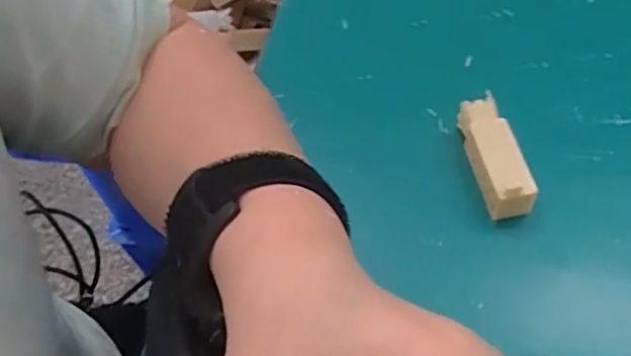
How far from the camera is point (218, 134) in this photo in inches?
10.71

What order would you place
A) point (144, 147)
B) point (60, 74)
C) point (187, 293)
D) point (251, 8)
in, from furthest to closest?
point (251, 8) > point (144, 147) > point (60, 74) > point (187, 293)

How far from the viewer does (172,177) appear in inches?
10.90

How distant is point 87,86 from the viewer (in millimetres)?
264

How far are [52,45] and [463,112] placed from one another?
19.7 centimetres

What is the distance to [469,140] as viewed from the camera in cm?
31.8

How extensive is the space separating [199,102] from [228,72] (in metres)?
0.026

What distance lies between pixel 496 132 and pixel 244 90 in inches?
4.95

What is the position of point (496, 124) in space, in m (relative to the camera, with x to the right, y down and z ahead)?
(0.091, -0.027, 0.315)

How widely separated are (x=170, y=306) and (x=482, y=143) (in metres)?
0.168

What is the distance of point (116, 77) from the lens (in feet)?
0.903

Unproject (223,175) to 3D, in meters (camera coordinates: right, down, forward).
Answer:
(-0.032, -0.001, 0.222)

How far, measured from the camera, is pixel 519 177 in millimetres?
290

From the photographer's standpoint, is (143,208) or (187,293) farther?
(143,208)

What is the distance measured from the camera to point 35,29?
0.804 feet

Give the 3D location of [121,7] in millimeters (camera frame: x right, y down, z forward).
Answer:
(-87, -76, 281)

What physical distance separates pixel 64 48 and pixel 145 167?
63 mm

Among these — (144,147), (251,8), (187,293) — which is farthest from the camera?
(251,8)

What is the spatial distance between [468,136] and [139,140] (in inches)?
6.37

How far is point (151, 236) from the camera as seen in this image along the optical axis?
843 mm

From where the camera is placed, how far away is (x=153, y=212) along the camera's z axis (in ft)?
0.993

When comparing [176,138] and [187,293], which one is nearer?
[187,293]
